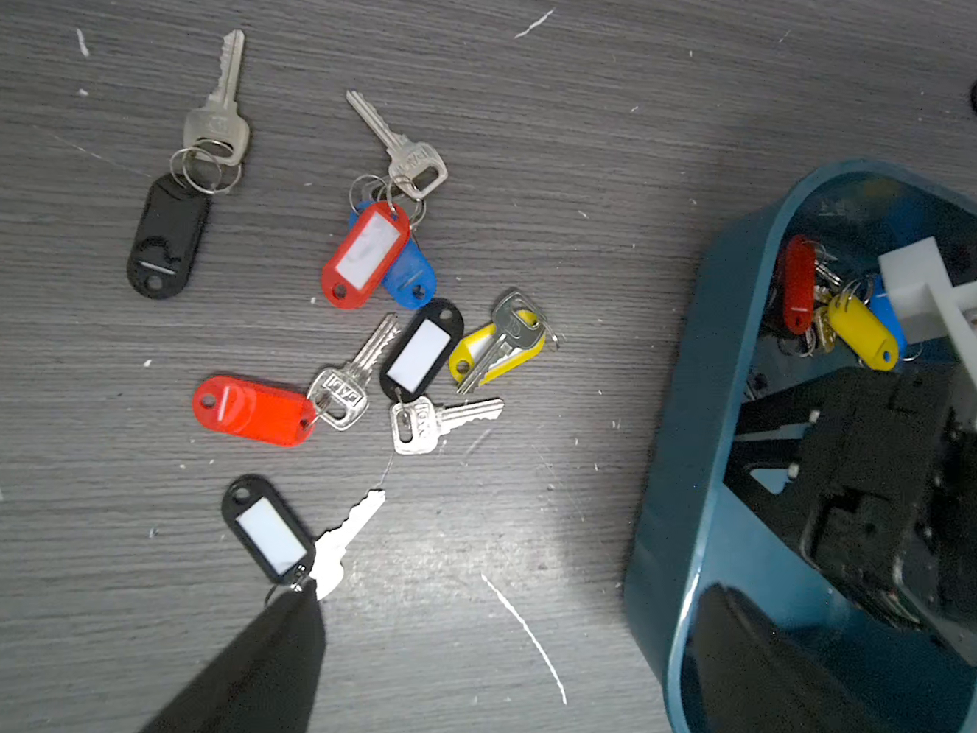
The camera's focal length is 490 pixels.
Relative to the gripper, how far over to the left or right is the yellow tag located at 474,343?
1.0 cm to the left
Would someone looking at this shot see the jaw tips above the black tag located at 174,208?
no
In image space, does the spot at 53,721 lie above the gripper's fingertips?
no
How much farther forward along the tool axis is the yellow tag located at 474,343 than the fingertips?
14.3 cm
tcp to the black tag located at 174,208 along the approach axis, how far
13.9 cm
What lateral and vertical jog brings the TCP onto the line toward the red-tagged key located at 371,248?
5.3 cm to the left, then 2.6 cm up
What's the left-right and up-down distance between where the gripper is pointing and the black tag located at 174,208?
13.1 cm to the left, then 4.3 cm up
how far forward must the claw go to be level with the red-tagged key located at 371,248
14.3 cm
